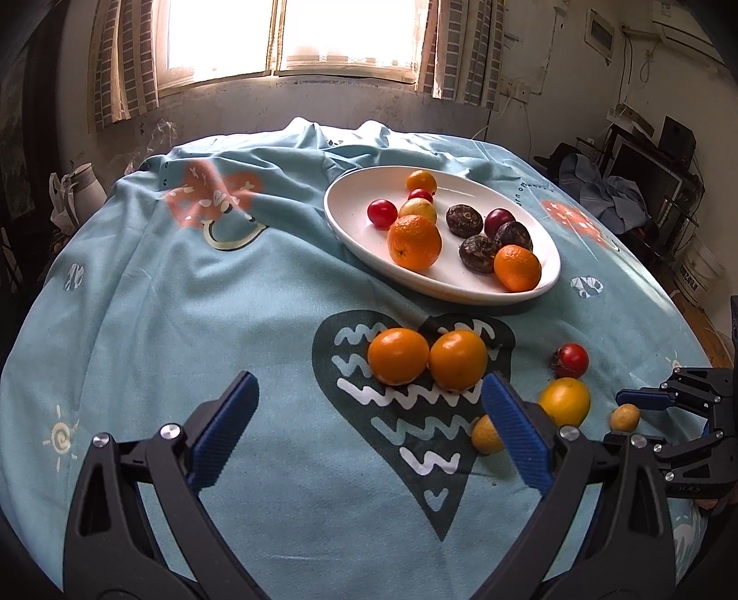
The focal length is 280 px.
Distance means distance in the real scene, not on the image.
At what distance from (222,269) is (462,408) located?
214mm

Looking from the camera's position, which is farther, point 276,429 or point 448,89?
point 448,89

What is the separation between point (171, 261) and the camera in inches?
7.82

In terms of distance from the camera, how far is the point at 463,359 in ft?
0.513

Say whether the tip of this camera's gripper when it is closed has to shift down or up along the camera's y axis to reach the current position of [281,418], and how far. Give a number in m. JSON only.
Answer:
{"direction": "down", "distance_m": 0.037}

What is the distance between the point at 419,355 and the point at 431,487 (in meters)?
0.078

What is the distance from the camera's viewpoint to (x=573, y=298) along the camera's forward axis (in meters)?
0.249

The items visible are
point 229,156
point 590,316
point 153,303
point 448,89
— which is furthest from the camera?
point 448,89

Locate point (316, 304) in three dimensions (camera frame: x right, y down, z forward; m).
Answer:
(-0.039, 0.008, 0.206)

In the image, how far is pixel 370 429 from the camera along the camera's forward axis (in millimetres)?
148

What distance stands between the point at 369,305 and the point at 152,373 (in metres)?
0.164

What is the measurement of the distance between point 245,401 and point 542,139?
1554 mm

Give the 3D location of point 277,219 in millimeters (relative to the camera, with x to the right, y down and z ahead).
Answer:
(-96, -77, 280)

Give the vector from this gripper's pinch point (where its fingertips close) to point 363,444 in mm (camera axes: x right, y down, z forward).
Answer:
(-3, 49, 11)

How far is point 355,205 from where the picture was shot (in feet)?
0.996

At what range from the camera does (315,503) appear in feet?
0.371

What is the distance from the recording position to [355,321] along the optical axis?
19.8 cm

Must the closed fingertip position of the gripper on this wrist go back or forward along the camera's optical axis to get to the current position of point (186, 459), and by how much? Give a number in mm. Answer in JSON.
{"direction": "back", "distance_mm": 74}

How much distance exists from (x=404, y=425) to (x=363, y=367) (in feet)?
0.149

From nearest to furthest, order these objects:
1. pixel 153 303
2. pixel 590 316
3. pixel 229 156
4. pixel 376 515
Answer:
pixel 376 515, pixel 153 303, pixel 590 316, pixel 229 156

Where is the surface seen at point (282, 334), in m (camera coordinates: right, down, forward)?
(-0.058, 0.028, 0.184)

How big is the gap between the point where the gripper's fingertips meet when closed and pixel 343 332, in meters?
0.062

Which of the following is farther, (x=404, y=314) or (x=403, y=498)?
(x=404, y=314)

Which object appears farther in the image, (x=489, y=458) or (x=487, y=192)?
(x=487, y=192)

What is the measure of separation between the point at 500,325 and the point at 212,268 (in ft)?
0.776

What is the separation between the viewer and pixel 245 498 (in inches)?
4.23

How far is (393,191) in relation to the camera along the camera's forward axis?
13.64 inches
